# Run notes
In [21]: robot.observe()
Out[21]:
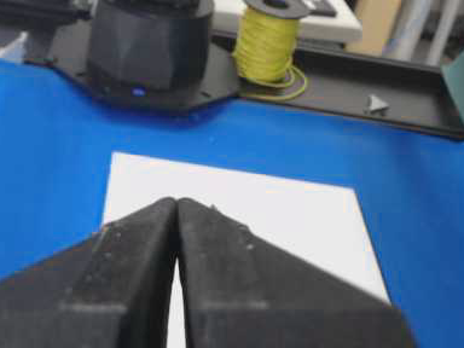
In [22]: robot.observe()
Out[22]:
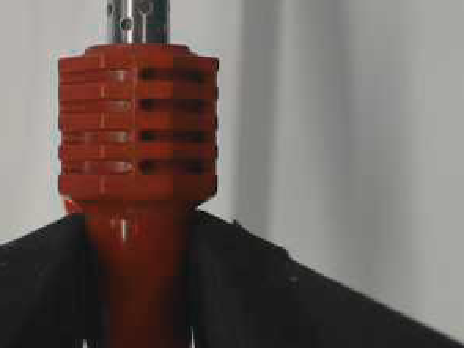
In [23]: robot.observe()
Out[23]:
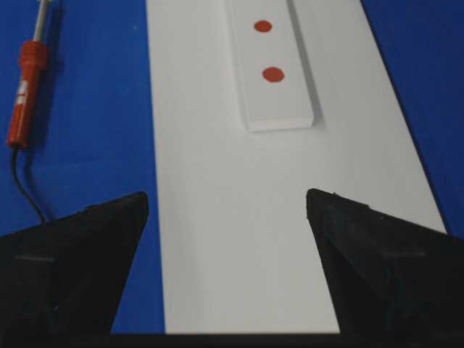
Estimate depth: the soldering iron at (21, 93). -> 412 millimetres.
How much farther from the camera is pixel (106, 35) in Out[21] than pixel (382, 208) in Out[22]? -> 456 millimetres.
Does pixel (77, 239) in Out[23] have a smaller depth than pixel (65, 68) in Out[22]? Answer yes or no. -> Yes.
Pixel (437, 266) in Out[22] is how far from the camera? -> 257 millimetres.
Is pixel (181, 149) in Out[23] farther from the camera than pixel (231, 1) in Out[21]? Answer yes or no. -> No.
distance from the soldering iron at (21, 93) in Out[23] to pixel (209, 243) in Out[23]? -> 215 millimetres.
